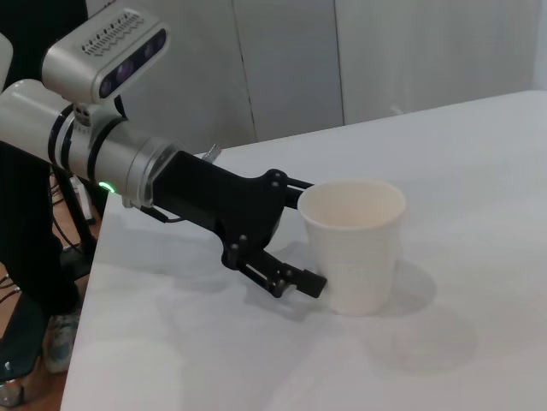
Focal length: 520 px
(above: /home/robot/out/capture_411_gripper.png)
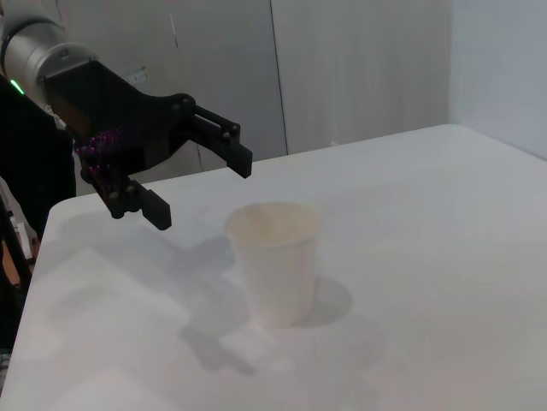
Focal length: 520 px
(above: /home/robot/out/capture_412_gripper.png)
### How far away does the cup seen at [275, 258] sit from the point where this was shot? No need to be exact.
about 37 cm

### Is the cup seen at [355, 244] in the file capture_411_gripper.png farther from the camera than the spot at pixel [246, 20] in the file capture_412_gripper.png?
no

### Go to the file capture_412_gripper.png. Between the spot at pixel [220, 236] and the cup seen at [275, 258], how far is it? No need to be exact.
about 20 cm

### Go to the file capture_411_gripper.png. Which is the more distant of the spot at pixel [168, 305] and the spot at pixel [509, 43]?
the spot at pixel [509, 43]

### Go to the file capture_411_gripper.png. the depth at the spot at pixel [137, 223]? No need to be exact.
about 55 cm

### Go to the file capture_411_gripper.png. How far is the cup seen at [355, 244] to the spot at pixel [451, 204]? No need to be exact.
about 21 cm

